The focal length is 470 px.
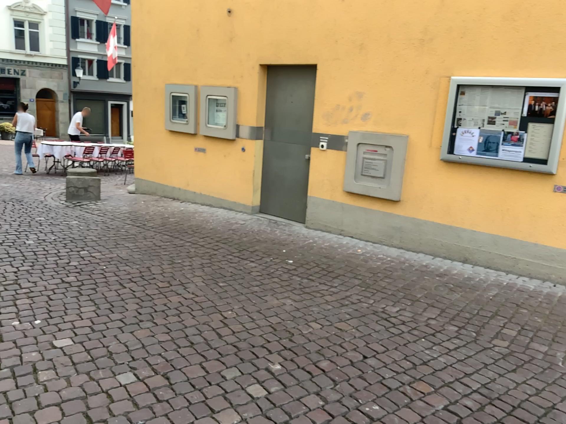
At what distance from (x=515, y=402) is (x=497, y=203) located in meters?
2.56

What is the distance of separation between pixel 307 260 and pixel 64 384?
2.61 meters

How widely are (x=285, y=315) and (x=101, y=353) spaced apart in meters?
1.20

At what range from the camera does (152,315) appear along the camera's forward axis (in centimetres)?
307

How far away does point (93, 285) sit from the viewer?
3.53 meters

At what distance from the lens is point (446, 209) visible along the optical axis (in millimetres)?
4895

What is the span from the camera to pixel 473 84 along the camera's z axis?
14.6 ft

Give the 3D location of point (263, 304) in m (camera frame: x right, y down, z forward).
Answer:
(-0.11, 0.66, 3.37)

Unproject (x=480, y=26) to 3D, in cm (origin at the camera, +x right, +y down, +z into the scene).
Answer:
(190, -175, 444)

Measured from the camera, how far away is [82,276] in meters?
3.69

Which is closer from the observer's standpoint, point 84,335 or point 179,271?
point 84,335

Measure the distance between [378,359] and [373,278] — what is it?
56.3 inches

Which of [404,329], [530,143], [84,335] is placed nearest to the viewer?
[84,335]

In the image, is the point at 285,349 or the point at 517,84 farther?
the point at 517,84

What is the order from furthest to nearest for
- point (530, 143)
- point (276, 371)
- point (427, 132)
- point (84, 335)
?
point (427, 132) > point (530, 143) > point (84, 335) > point (276, 371)

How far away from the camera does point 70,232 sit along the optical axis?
4.98 metres

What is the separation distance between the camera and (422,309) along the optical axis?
3477 mm

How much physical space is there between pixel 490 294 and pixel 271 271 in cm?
181

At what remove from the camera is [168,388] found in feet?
7.53

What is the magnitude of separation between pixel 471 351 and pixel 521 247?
6.52ft

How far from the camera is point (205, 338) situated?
2.82 metres

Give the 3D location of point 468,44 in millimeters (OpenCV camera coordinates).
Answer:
(1829, -1617, 4527)

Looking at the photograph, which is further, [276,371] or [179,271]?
[179,271]
